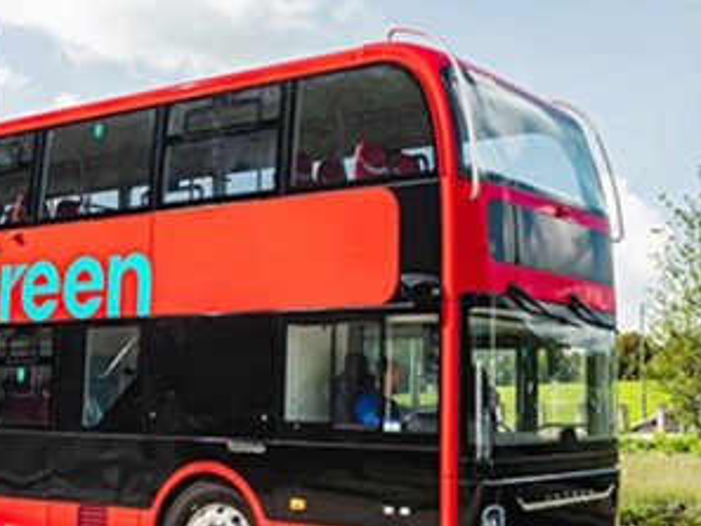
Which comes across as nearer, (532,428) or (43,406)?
(532,428)

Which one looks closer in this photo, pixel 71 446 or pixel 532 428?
pixel 532 428

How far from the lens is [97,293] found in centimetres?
995

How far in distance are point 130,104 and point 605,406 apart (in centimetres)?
507

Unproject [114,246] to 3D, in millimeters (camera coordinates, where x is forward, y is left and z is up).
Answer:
(9876, 2113, 151)

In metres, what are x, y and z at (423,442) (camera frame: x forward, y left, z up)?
(7.73, -0.53, -1.28)

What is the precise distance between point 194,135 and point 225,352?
1954mm

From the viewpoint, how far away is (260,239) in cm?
884

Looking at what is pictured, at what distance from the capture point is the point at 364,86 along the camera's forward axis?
27.8ft

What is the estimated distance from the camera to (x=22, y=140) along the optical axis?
430 inches

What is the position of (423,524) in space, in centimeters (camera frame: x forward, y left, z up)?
(763, -52, -184)

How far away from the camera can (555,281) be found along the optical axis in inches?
334

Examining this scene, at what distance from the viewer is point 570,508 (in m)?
8.40

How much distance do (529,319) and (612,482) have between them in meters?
1.95

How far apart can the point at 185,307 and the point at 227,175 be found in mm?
1177

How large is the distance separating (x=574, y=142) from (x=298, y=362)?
3138 millimetres

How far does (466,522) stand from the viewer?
747 centimetres

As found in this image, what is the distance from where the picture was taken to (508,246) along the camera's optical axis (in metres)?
8.02

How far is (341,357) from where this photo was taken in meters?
8.24

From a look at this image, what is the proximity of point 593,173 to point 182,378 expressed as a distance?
13.1ft
